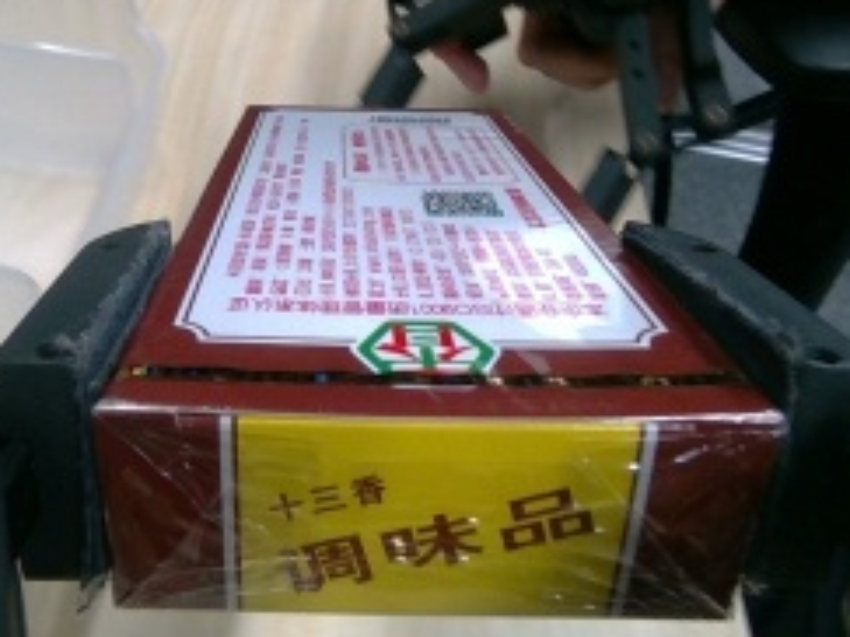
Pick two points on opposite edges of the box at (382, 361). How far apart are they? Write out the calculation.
Real span: about 6.1 cm
Edges: (125, 357), (733, 367)
Apparent span = sqrt((733 - 125)^2 + (367 - 357)^2) = 608 px
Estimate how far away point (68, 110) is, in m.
0.288
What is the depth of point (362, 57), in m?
0.394
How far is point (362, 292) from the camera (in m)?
0.091
